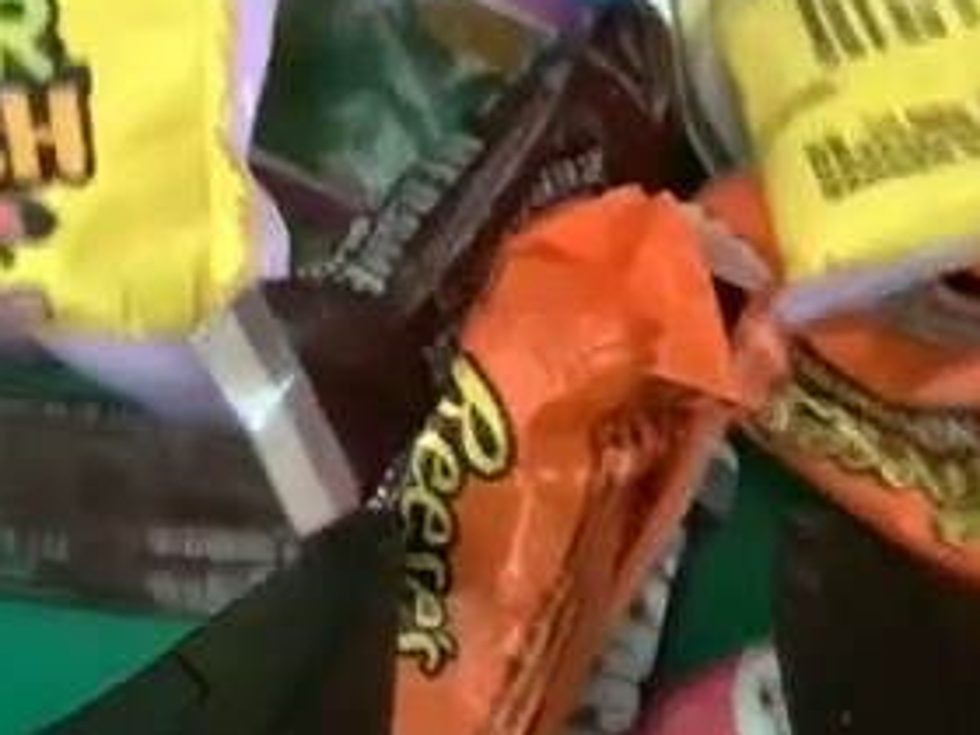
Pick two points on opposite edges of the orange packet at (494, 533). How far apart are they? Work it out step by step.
Actual size ≈ 2.7 cm
Edges: (392, 485), (628, 598)
Apparent size = √((628 - 392)² + (598 - 485)²) = 262 px
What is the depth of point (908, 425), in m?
0.120
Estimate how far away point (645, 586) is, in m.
0.127
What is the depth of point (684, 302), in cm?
10.5
